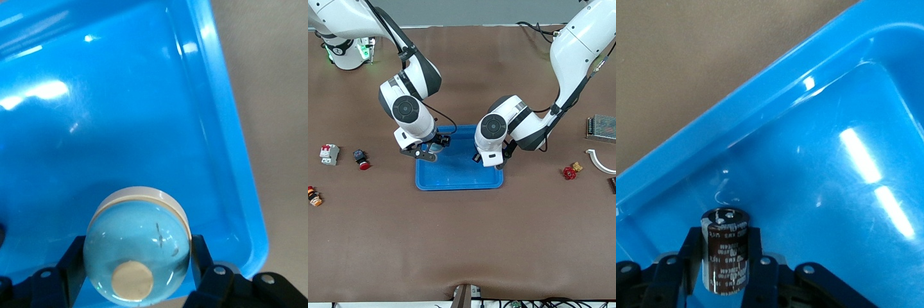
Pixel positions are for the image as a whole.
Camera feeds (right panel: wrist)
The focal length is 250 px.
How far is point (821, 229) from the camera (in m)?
0.159
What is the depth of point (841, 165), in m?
0.146
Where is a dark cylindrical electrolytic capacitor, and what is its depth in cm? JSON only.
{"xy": [723, 256], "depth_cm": 14.6}
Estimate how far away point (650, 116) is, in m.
0.159
